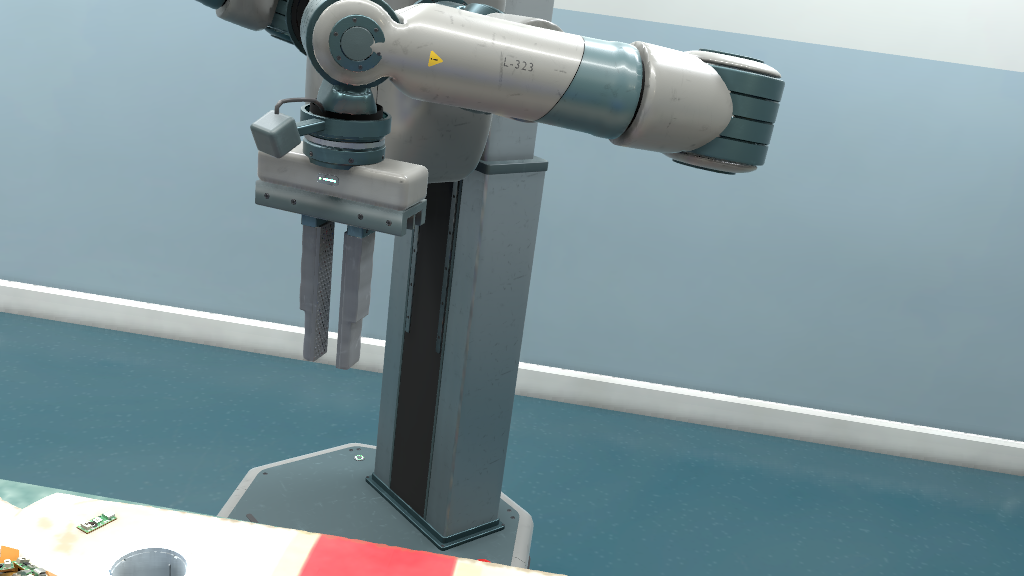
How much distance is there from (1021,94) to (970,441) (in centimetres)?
97.4

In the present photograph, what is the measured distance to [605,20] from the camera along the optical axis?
2.50m

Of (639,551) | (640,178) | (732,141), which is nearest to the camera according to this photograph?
(732,141)

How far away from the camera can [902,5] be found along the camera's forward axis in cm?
241.8

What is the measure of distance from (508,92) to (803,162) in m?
1.99

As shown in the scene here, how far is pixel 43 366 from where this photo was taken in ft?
8.72

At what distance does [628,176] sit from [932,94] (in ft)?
2.61

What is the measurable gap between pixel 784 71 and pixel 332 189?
2000mm

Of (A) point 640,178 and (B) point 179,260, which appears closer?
(A) point 640,178

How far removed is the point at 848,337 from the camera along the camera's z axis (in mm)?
2711

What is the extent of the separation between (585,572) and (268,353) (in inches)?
50.19

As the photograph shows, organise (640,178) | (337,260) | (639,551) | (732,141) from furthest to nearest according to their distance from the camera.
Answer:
(337,260) → (640,178) → (639,551) → (732,141)

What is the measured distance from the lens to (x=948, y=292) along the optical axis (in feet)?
8.66

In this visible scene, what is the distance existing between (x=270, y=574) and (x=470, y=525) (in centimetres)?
94.3

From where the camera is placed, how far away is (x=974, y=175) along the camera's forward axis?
2.53 m

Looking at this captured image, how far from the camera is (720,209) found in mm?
2632

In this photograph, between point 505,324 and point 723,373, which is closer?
point 505,324

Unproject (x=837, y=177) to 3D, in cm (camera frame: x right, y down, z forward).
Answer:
(86.3, -29.3, 257.2)

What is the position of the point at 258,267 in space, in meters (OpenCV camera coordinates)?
(-0.740, -0.060, 2.831)

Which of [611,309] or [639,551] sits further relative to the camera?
[611,309]

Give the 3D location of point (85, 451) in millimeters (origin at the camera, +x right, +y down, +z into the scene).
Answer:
(-1005, 385, 2285)

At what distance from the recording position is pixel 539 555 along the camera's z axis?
6.966 ft

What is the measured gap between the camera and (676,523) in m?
2.31
